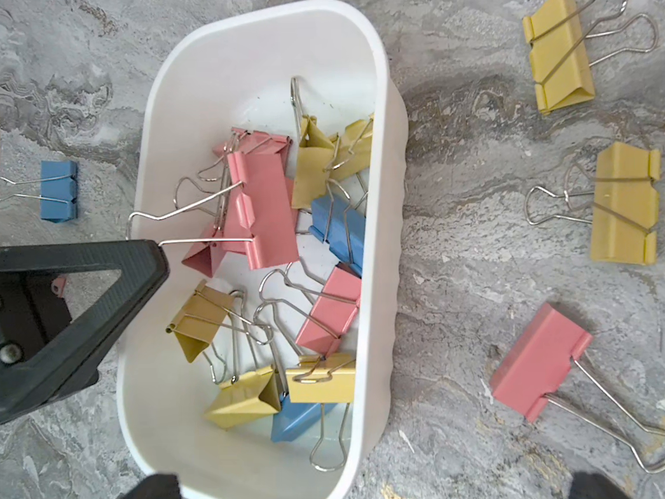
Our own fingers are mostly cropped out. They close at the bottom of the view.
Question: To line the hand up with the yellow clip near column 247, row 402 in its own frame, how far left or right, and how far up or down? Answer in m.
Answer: To center the yellow clip near column 247, row 402 on the tool axis, the gripper moves 0.081 meters left and 0.105 meters down.

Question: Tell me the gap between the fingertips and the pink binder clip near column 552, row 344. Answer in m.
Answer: Right now, the pink binder clip near column 552, row 344 is 0.140 meters from the gripper tips.

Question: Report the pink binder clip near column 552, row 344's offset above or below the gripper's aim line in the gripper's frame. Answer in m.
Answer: The TCP, moving up or down in the gripper's frame to center on the pink binder clip near column 552, row 344, needs to go 0.041 meters down.

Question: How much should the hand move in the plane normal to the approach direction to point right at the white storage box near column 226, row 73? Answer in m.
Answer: To center the white storage box near column 226, row 73 on the tool axis, the gripper moves 0.102 meters left and 0.061 meters up.

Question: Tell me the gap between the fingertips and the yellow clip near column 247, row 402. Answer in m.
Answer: Right now, the yellow clip near column 247, row 402 is 0.187 meters from the gripper tips.

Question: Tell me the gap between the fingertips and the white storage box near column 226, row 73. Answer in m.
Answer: Right now, the white storage box near column 226, row 73 is 0.265 meters from the gripper tips.

